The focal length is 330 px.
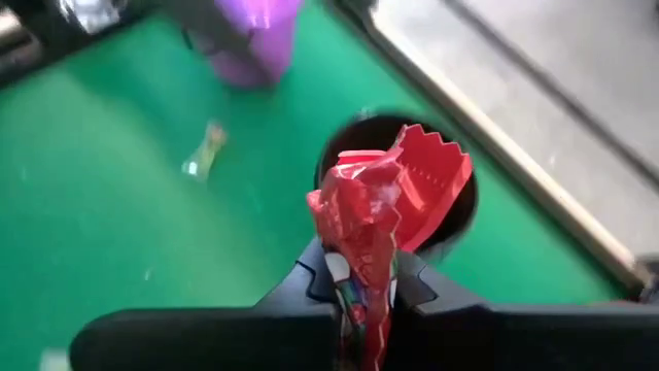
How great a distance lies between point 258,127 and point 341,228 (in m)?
0.394

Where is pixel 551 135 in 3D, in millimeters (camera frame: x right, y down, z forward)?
(958, -205, 1419)

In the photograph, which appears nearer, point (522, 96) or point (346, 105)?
point (346, 105)

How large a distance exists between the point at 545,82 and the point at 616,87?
0.332 m

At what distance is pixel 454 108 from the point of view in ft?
1.498

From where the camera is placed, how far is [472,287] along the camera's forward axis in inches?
15.13

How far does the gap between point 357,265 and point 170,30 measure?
56.2 centimetres

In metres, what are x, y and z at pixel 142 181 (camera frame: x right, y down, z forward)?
(-0.232, -0.002, 0.419)

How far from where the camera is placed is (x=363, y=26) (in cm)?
50.8

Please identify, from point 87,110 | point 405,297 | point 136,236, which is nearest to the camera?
point 405,297

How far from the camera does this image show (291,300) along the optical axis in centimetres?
6.0

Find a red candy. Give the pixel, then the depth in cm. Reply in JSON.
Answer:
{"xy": [383, 215], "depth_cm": 7.6}

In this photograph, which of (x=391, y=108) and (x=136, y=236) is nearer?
(x=136, y=236)

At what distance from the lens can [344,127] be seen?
322 millimetres

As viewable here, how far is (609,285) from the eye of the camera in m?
0.387

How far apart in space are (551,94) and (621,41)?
0.530 metres

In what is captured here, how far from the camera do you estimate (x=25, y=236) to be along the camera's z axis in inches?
15.40

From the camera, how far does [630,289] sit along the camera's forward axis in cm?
37.8
